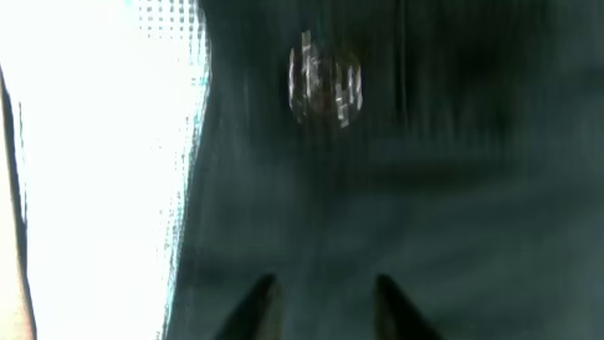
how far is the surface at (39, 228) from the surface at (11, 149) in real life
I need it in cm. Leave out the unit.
2.4

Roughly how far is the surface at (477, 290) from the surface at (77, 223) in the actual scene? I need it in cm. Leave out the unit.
14.7

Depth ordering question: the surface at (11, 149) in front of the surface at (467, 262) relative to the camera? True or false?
True

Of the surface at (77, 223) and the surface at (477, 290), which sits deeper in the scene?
surface at (477, 290)

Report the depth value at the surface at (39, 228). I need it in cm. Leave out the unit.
11.2

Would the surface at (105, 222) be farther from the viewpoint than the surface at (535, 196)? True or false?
False

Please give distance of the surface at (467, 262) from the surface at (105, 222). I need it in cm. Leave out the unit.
12.7

